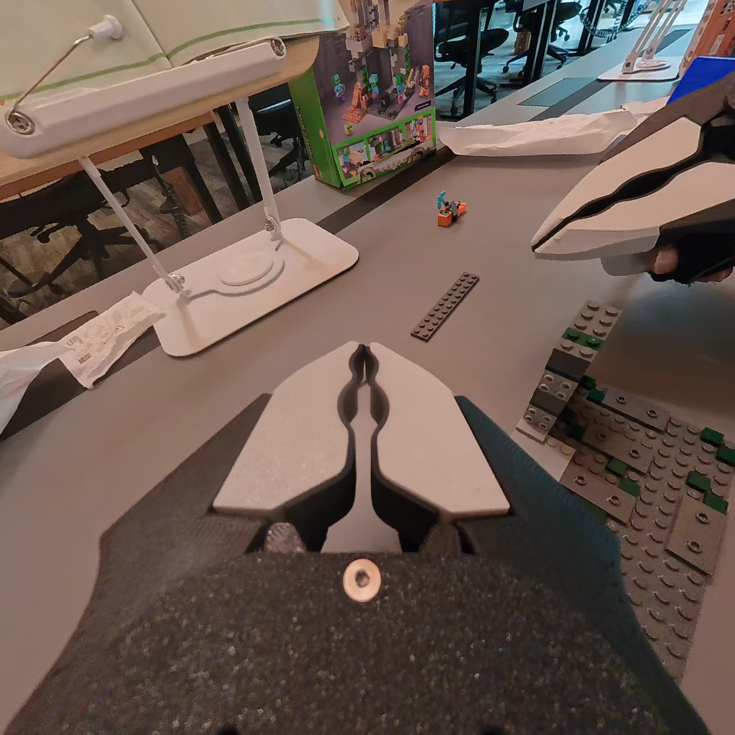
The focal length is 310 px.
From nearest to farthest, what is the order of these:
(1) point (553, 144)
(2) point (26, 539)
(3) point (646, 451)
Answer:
(3) point (646, 451) → (2) point (26, 539) → (1) point (553, 144)

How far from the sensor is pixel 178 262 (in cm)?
40.7

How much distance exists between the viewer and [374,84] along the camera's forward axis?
0.417m

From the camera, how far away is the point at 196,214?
2278 millimetres

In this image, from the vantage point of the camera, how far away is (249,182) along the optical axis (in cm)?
136.1

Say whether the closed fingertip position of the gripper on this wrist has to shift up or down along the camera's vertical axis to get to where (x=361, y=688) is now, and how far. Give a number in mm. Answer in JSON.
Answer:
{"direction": "down", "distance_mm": 50}

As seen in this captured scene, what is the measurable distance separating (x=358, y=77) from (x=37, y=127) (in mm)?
373

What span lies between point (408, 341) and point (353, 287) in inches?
3.83

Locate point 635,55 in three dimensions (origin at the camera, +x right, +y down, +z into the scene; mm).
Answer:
(632, -735, 727)

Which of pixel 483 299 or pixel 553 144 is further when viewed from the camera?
pixel 553 144

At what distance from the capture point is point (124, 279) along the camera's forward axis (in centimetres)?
40.0

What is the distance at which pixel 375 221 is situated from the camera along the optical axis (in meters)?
0.402

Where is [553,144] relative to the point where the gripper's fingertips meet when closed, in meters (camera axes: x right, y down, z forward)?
(0.247, -0.286, 0.264)

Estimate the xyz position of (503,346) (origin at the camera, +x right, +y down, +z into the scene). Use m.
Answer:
(0.108, -0.017, 0.243)

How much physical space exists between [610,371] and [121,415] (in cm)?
37.6

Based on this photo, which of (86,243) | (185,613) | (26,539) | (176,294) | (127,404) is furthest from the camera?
(86,243)

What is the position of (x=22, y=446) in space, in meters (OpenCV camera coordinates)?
(-0.280, 0.064, 0.250)

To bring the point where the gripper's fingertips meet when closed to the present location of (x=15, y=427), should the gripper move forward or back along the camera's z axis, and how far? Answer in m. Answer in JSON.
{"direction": "forward", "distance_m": 0.119}

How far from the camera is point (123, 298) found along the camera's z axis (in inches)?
14.54

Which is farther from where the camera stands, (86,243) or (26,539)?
(86,243)

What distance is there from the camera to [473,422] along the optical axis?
0.086m

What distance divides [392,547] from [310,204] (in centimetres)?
46.4

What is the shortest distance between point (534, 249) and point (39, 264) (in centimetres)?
315.8

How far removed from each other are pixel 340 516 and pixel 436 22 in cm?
402.0

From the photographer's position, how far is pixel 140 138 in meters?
1.126

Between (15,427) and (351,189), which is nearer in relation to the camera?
(15,427)

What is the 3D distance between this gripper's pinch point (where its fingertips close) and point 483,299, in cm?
18.2
